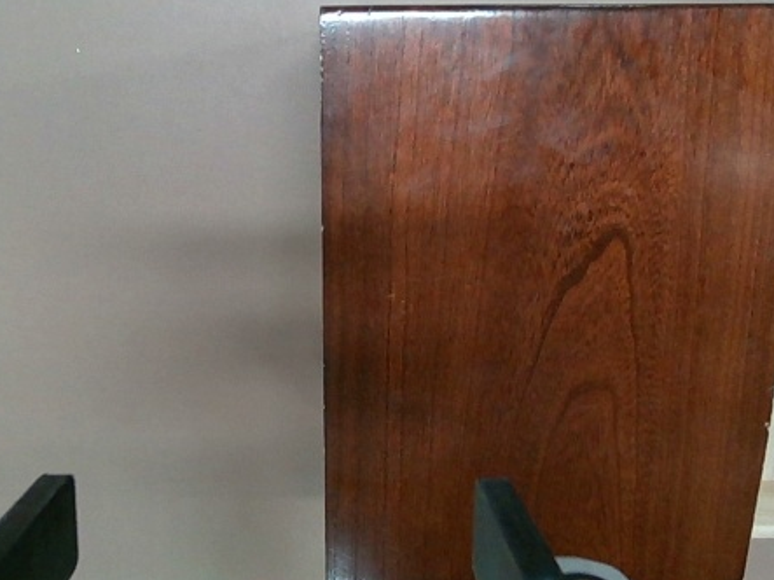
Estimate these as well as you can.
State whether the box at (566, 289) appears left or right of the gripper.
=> Right, no doubt.
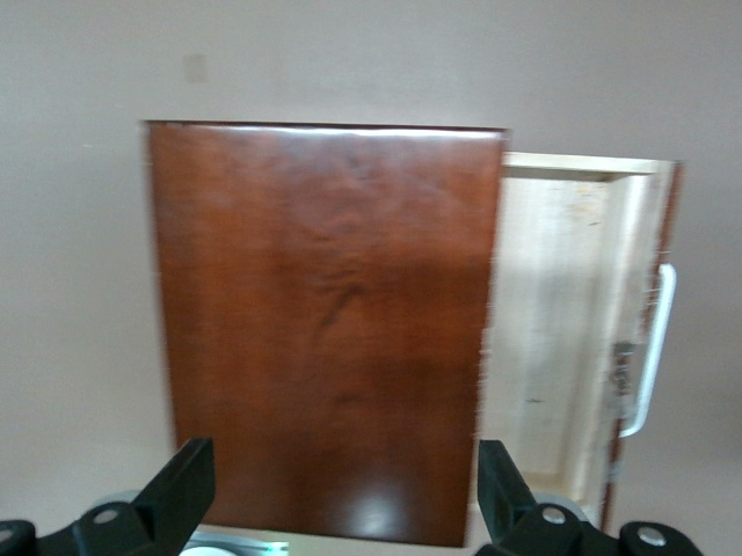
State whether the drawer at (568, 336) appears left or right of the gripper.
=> Right, no doubt.
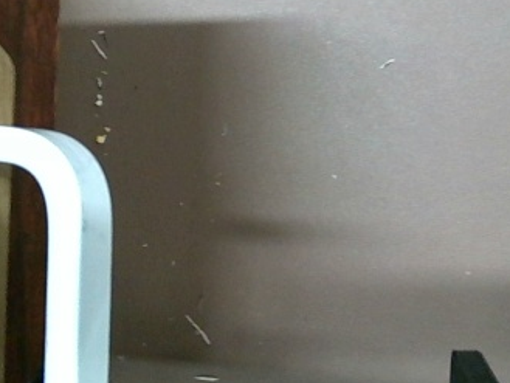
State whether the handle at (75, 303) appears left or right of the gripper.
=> Left, no doubt.
